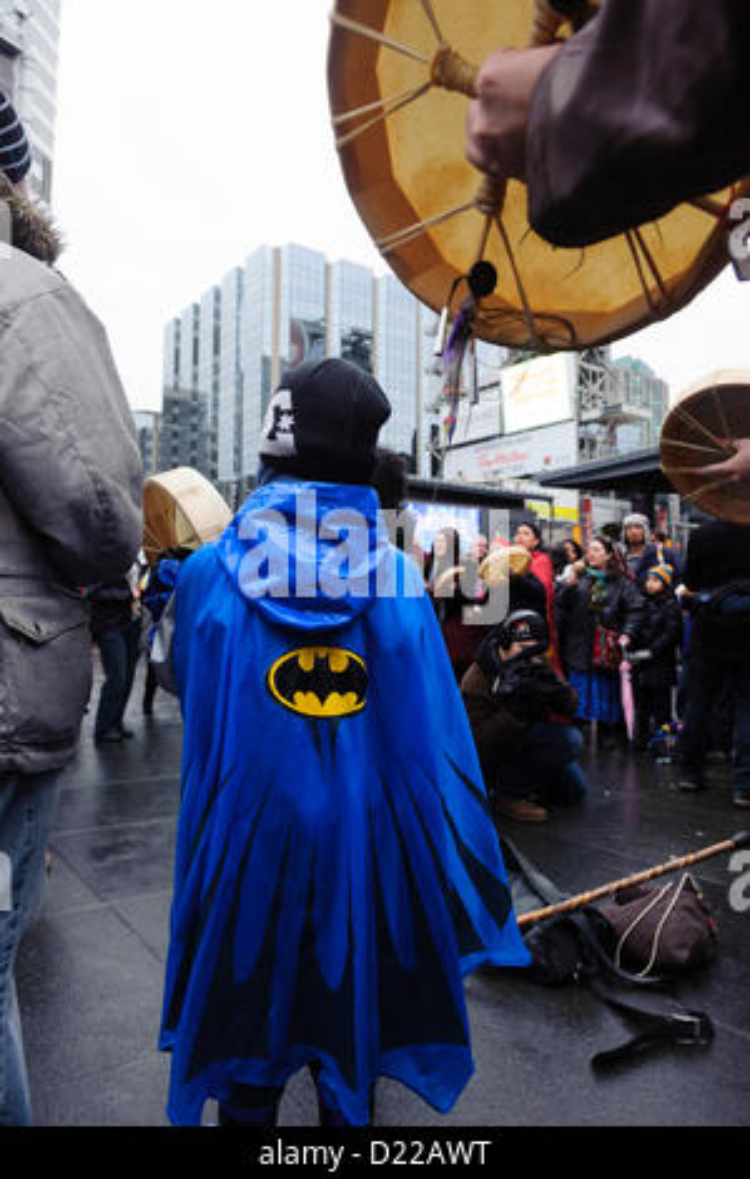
- spatial distance the person in blue batman cape at <319, 798> to the black backpack at <595, 967>: 4.3ft.
- straight-line distance the knit hat at <324, 422> to the person holding camera phone at <522, 721>: 8.2ft.
- depth at the knit hat at <324, 422>: 6.1ft.
- depth excess of the black backpack at <595, 967> over the spot at pixel <362, 43>: 4.0ft.
- distance the spot at pixel <224, 829> to the spot at pixel <362, 43>: 4.1ft.
- the person in blue batman cape at <319, 798> z-depth: 5.6ft.
- the person holding camera phone at <522, 721> z distance from camera: 13.4ft.
